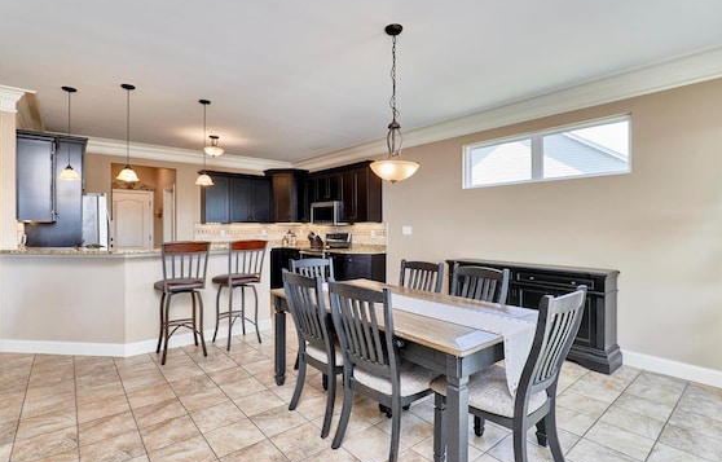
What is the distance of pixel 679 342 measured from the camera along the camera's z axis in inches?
120

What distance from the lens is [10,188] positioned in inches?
140

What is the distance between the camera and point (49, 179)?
12.9ft

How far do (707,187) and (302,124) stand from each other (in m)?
4.10

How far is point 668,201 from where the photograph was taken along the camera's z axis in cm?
309

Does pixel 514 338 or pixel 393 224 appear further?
pixel 393 224

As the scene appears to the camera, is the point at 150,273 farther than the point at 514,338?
Yes

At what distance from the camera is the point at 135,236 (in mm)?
7215

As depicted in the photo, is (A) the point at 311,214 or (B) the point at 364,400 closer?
(B) the point at 364,400

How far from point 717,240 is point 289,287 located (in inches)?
129

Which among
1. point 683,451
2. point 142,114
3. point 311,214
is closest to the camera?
point 683,451

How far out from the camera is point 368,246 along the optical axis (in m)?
6.03

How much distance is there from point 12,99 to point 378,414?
450cm

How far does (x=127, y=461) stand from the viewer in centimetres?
188

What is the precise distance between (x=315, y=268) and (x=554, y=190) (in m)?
2.60

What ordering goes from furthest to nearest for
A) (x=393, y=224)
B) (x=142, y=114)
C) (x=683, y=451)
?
(x=393, y=224)
(x=142, y=114)
(x=683, y=451)

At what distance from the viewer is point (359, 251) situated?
5.64 meters

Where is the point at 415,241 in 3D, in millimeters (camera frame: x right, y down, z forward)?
(772, 144, 5149)

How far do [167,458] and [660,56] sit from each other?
4.36 m

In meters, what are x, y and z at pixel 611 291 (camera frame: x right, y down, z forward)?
(2.19, 0.53, 3.24)

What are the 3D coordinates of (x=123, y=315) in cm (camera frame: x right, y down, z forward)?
(-224, 79, 335)

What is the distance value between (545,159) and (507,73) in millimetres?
1179

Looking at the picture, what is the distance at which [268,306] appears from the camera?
4.23 m
